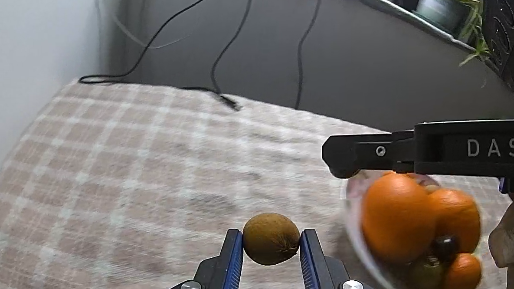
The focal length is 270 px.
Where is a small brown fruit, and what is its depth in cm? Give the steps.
Position in the image: (271, 238)
Edge pixels: (242, 239), (299, 239)
Apparent size = 299 - 242 = 57 px
Physical size ≈ 2.5 cm
Depth = focal length · physical size / apparent size = 270 · 2.5 / 57 = 11.8 cm
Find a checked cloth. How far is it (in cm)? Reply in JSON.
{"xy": [103, 183], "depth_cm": 19.3}
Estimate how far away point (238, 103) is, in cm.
33.2
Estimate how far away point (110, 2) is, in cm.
35.4
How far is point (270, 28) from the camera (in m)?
0.504
